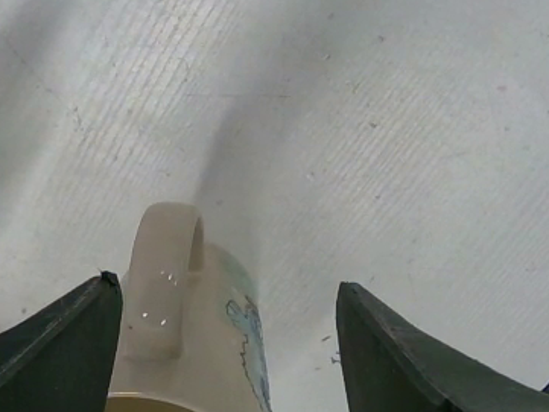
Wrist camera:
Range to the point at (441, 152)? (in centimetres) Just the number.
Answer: 29
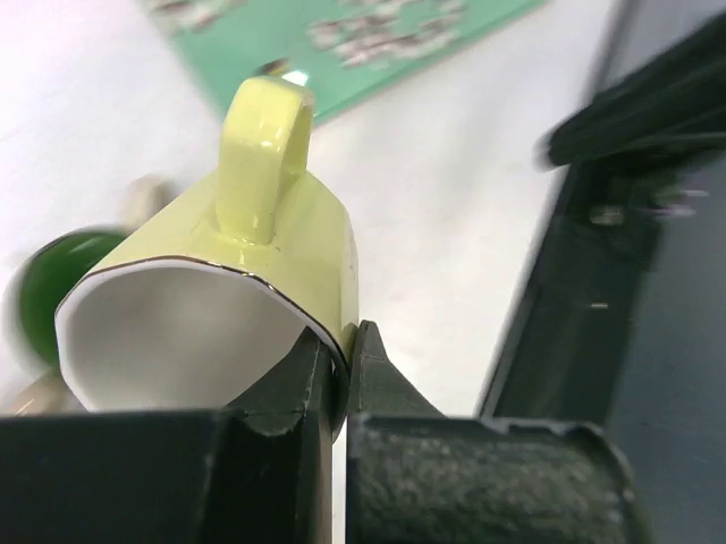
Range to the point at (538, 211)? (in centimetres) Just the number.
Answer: 50
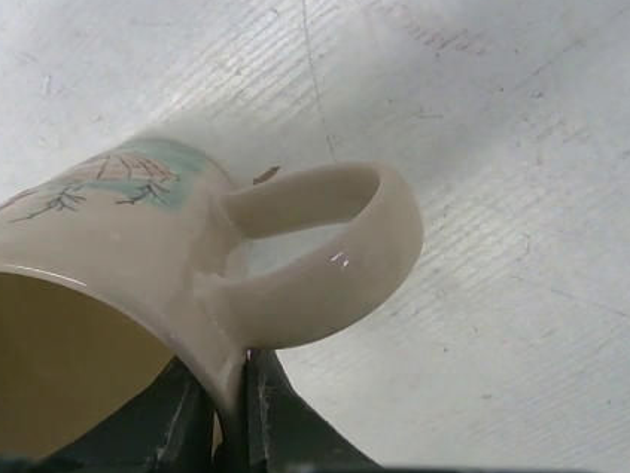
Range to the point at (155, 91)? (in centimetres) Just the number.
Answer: 22
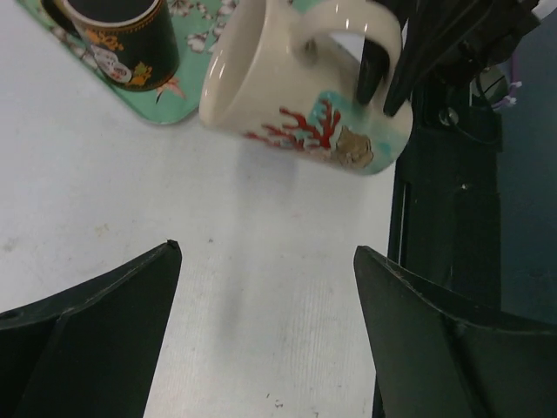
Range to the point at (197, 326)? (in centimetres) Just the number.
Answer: 38
